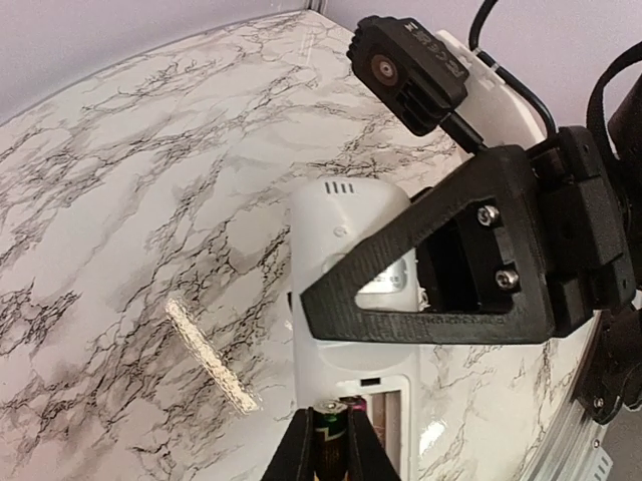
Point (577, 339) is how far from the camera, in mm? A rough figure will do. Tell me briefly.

Somewhere near 310 mm.

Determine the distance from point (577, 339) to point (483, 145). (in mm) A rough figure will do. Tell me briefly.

About 324 mm apart.

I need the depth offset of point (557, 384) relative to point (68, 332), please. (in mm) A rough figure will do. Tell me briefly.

61 mm more distance.

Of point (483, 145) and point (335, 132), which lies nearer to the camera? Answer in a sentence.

That's point (483, 145).

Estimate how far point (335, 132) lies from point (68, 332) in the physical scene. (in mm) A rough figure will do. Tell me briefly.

Looks like 344 mm.

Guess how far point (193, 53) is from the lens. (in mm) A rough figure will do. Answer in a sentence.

It's about 423 mm away.

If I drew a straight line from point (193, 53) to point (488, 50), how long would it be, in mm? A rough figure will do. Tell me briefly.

~455 mm

